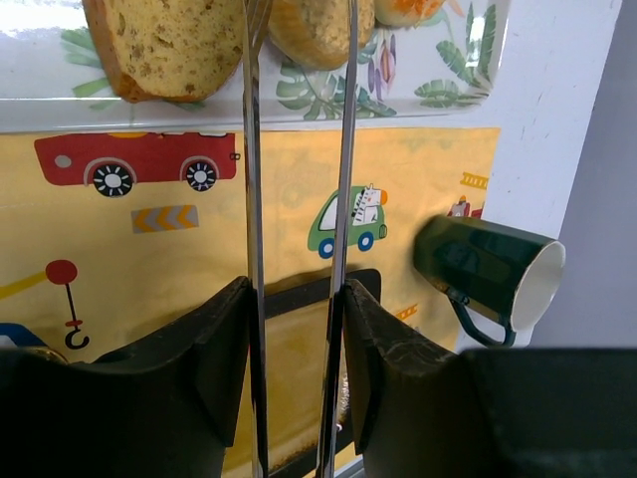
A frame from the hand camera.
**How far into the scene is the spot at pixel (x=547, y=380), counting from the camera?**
roughly 3.2 centimeters

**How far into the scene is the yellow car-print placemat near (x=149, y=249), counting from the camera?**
roughly 22.8 centimeters

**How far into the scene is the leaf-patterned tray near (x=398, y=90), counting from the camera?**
roughly 30.3 centimeters

